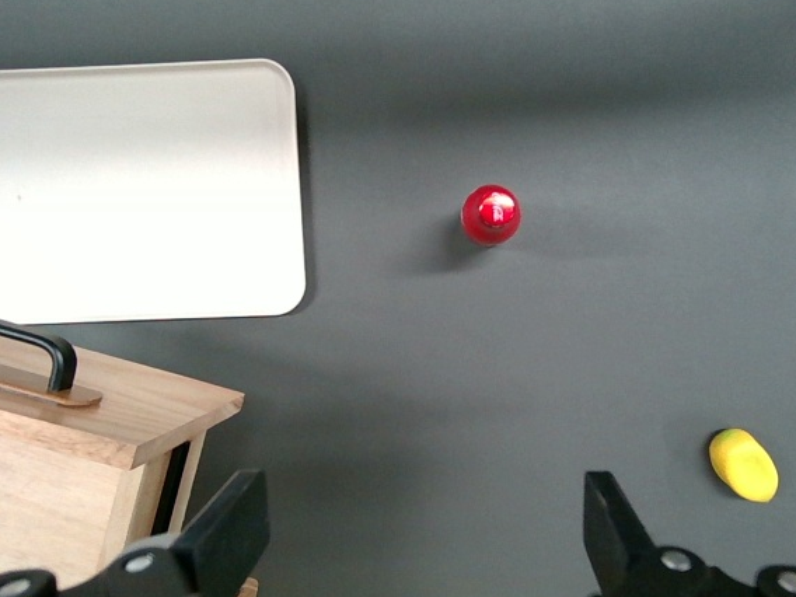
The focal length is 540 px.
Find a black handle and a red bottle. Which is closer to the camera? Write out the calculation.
Black handle: pixel (62, 352), depth: about 32.9 cm
Red bottle: pixel (492, 210), depth: about 42.5 cm
Compare the depths: 32.9 < 42.5
Closer: black handle
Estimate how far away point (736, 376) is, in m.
0.60
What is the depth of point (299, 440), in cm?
60.3
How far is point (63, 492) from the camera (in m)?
0.39
